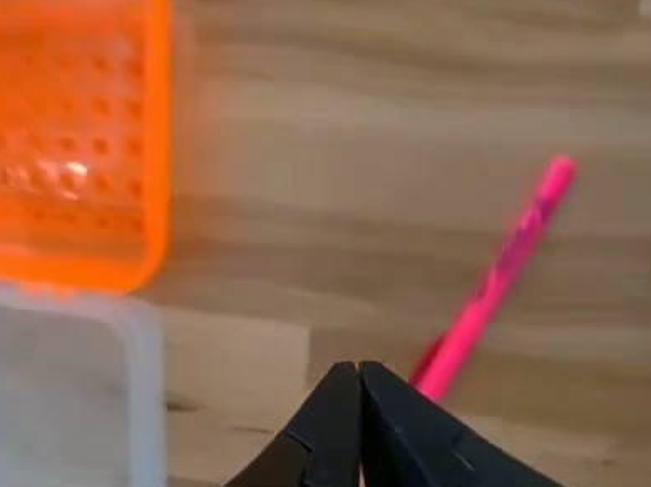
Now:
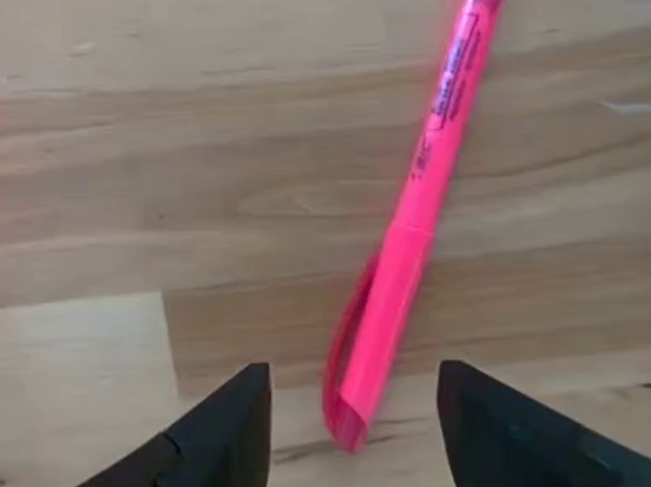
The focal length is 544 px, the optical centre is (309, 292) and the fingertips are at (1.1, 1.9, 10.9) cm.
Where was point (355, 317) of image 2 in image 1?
[420, 370]
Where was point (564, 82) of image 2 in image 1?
[589, 262]
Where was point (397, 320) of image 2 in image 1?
[447, 379]
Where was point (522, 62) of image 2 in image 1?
[565, 245]
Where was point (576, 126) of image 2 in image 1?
[590, 290]
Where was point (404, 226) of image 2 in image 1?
[464, 324]
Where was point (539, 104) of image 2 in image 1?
[568, 272]
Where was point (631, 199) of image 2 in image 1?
[619, 343]
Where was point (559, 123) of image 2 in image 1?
[579, 286]
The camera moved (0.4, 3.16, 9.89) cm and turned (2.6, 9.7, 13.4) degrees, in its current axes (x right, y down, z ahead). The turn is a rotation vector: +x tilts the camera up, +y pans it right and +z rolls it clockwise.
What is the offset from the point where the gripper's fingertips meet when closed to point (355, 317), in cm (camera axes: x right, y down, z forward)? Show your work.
Match in image 1: (420, 370)
Lens distortion: small
With the camera's turn undone = (420, 370) rotated by (-2.6, -9.7, -13.4) degrees = (345, 376)
Disparity in y = 376 − 317 = 59 px
Pixels from centre = 376 − 292 = 84 px
Depth = (focal length × move down − pixels from centre × move ahead) ÷ disparity = (544 × 3.16 − 84 × 9.89) ÷ 59 = (1719.04 − 830.76) ÷ 59 = 888.28 ÷ 59 = 15.1 cm
Right of the camera = (x − centre x) × depth ÷ focal length = (355 − 309) × 15.1 ÷ 544 = 1.3 cm
Down from the camera = (y − centre y) × depth ÷ focal length = (317 − 292) × 15.1 ÷ 544 = 0.7 cm
Offset = (right, down, depth) − fingertips = (1.3, 0.7, 15.1) − (1.1, 1.9, 10.9) = (0.2, -1.2, 4.2) cm
Between the fingers? no
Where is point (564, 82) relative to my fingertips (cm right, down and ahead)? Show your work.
Match in image 1: (589, 262)
Lens distortion: small
With the camera's turn undone = (589, 262) rotated by (-2.6, -9.7, -13.4) degrees = (470, 238)
Disparity in y = 238 − 82 = 156 px
Pixels from centre = 238 − 292 = -54 px
Depth = (focal length × move down − pixels from centre × move ahead) ÷ disparity = (544 × 3.16 − (-54) × 9.89) ÷ 156 = (1719.04 − (-534.06)) ÷ 156 = 2253.1 ÷ 156 = 14.4 cm
Right of the camera = (x − centre x) × depth ÷ focal length = (564 − 309) × 14.4 ÷ 544 = 6.8 cm
Down from the camera = (y − centre y) × depth ÷ focal length = (82 − 292) × 14.4 ÷ 544 = -5.6 cm
Offset = (right, down, depth) − fingertips = (6.8, -5.6, 14.4) − (1.1, 1.9, 10.9) = (5.7, -7.5, 3.5) cm
Between the fingers? no
